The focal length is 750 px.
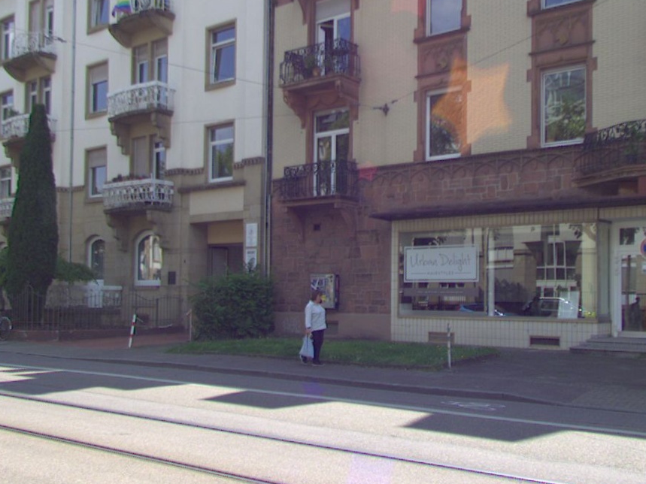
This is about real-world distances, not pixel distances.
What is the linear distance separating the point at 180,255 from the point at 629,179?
15.9 m

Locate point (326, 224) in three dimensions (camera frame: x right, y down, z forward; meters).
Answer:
(0.11, -0.52, 23.43)

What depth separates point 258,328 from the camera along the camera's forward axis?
2333 cm

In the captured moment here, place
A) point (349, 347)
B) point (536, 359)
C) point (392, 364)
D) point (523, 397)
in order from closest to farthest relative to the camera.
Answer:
point (523, 397)
point (392, 364)
point (536, 359)
point (349, 347)

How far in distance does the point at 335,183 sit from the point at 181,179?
6694 millimetres

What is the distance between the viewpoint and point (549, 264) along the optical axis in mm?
22573

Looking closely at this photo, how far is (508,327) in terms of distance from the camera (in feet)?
63.6

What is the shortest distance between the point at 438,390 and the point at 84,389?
5.84m

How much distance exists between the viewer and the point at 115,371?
15342 millimetres

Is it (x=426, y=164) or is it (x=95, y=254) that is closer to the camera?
(x=426, y=164)

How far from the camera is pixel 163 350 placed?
66.6 ft

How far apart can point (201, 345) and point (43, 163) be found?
8.31m

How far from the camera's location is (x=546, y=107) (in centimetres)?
1952

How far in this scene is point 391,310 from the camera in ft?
70.9

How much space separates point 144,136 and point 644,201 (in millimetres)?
18657

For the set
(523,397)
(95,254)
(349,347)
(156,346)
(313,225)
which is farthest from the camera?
(95,254)

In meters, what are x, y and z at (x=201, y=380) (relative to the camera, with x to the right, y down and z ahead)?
(-2.24, 2.50, 13.85)

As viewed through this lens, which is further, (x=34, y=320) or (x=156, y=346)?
(x=34, y=320)

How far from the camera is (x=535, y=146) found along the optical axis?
63.4 ft

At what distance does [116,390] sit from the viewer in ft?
39.0

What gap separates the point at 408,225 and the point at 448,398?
9.77m

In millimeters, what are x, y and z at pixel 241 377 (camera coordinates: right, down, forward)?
(-1652, 2694, 15223)

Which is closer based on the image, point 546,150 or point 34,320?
point 546,150
